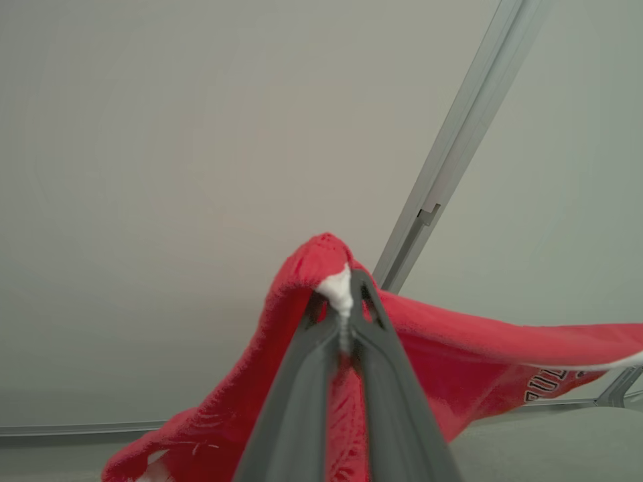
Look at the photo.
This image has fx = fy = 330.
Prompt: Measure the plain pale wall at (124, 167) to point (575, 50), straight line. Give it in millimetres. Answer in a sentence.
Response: The 3D distance between the plain pale wall at (124, 167) and point (575, 50) comes to 547 millimetres.

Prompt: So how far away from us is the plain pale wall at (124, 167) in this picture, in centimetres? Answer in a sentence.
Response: The camera sees the plain pale wall at (124, 167) at a depth of 31.9 centimetres.

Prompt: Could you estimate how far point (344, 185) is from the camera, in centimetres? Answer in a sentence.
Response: Point (344, 185) is at a depth of 39.8 centimetres.

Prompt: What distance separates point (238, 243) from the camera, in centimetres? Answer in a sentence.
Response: Point (238, 243) lies at roughly 39.0 centimetres from the camera.

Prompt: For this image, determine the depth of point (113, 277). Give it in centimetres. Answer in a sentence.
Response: Point (113, 277) has a depth from the camera of 36.6 centimetres.

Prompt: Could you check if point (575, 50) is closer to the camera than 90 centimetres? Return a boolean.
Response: True

